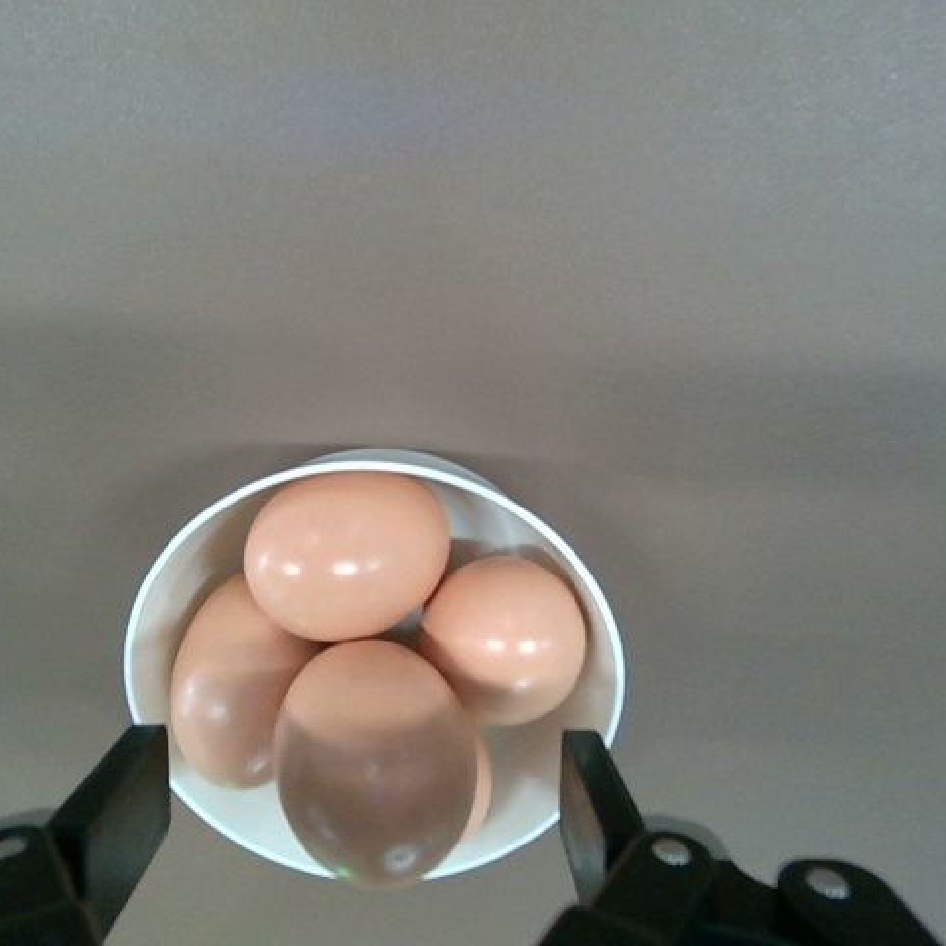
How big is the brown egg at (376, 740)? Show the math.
Actual span ≈ 5.1 cm
Edges: (376, 641), (376, 885)
Apparent span = 885 - 641 = 244 px
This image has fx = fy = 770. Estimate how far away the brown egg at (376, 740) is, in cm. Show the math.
Distance = focal length * actual span / apparent span = 770 * 5.1 / 244 = 16.1 cm
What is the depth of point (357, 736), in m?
0.163
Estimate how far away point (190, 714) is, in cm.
18.5
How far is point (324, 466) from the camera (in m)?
0.180
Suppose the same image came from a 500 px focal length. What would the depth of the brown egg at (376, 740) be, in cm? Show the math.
Distance = focal length * actual span / apparent span = 500 * 5.1 / 244 = 10.5 cm
